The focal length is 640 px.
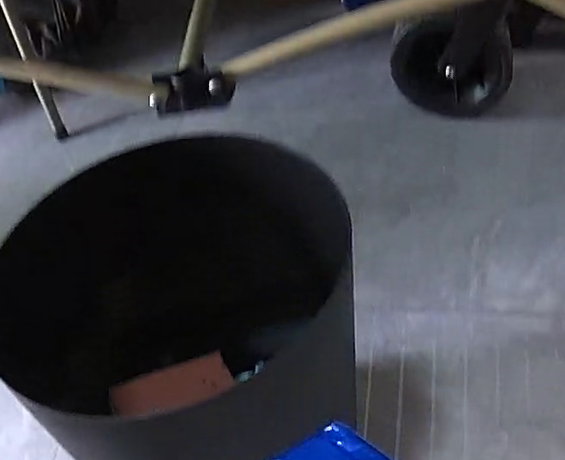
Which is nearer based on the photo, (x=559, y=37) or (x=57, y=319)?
(x=57, y=319)

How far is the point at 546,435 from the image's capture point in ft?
1.693

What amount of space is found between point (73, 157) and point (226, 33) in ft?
1.331

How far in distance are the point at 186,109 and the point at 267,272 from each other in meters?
0.150

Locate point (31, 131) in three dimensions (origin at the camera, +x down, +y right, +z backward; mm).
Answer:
(-184, -426, -1034)

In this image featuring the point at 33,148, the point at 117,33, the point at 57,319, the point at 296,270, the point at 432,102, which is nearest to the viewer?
the point at 57,319

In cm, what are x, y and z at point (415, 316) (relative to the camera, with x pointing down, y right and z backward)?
(8.5, 13.5, -63.5)

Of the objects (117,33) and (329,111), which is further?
(117,33)

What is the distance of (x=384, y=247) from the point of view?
71.2cm

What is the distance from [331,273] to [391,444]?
0.674 feet

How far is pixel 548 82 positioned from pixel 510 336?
20.32 inches

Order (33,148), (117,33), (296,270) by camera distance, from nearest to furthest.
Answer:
(296,270), (33,148), (117,33)

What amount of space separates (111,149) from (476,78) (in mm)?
533

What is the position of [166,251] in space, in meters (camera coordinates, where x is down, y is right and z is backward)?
(0.015, -0.087, -0.478)

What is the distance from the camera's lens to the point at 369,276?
681mm

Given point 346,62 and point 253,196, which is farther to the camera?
point 346,62

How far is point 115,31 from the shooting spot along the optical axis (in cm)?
128.0

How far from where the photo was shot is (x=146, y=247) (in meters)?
0.468

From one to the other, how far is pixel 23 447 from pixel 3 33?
0.768 m

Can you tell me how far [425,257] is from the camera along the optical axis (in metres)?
0.691

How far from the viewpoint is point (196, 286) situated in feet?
1.676

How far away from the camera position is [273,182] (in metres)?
0.420

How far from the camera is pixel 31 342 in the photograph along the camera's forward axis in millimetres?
385
